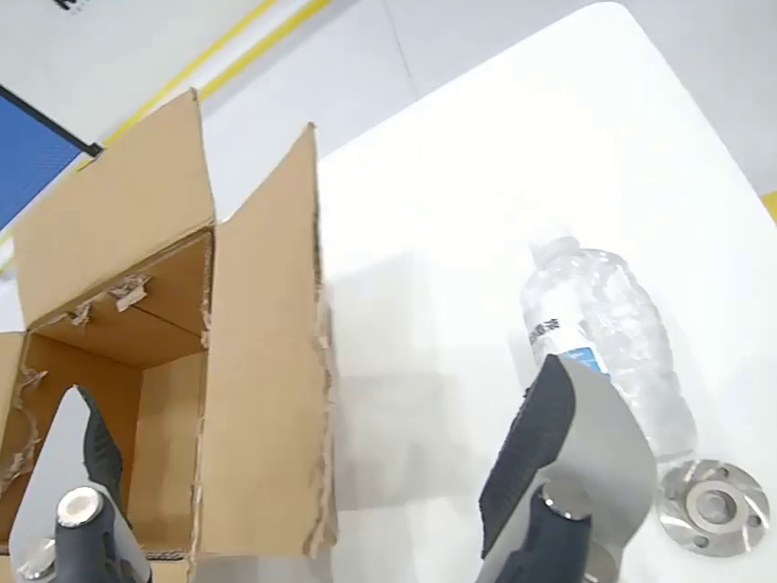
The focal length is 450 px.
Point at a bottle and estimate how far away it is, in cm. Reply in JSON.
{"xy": [584, 306], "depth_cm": 28.0}
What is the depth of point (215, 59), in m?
2.017
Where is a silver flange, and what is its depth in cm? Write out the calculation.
Position in the image: (710, 503)
Edges: (703, 555), (724, 462)
Size in pixels = √((724 - 703)² + (555 - 462)²) = 95 px
Actual size ≈ 5.5 cm
Depth = focal length × actual size / size in pixels = 450 × 5.5 / 95 = 26.1 cm
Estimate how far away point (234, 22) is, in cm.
190.2
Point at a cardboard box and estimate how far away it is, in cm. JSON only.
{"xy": [191, 326], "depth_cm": 51.3}
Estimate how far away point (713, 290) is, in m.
0.281
